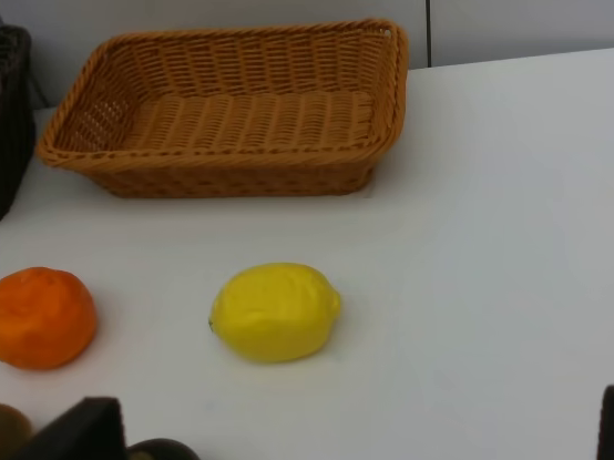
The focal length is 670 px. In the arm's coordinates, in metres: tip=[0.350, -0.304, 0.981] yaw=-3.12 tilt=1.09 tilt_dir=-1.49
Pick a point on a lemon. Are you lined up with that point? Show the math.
Lemon: pixel (277, 312)
Where the gripper would land if it went straight down: below the picture
Gap right in the picture: about -0.068 m
Gap up in the picture: about 0.190 m
Picture right, in the arm's axes = (cos(yaw), sin(yaw)) = (cos(-3.12), sin(-3.12)) = (-1.000, -0.022)
Picture up, in the arm's axes = (-sin(yaw), cos(yaw)) = (0.022, -1.000)
Move = gap right * picture right + gap up * picture up = -0.068 * (-1.000, -0.022) + 0.190 * (0.022, -1.000) = (0.072, -0.189) m
New position = tip + move = (0.350, -0.304) + (0.072, -0.189) = (0.422, -0.493) m
Length of the move = sqrt(0.072^2 + (-0.189)^2) = 0.202 m
Lined up (within 0.02 m)? 0.202 >= 0.02, so no
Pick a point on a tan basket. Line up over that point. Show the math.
Tan basket: pixel (218, 163)
Where the gripper would land if it went straight down: below the picture
Gap right in the picture: about -0.116 m
Gap up in the picture: about 0.321 m
Picture right, in the arm's axes = (cos(yaw), sin(yaw)) = (cos(-3.12), sin(-3.12)) = (-1.000, -0.022)
Picture up, in the arm's axes = (-sin(yaw), cos(yaw)) = (0.022, -1.000)
Move = gap right * picture right + gap up * picture up = -0.116 * (-1.000, -0.022) + 0.321 * (0.022, -1.000) = (0.123, -0.318) m
New position = tip + move = (0.350, -0.304) + (0.123, -0.318) = (0.473, -0.622) m
Length of the move = sqrt(0.123^2 + (-0.318)^2) = 0.341 m
Lined up already (within 0.02 m)? 0.341 >= 0.02, so no
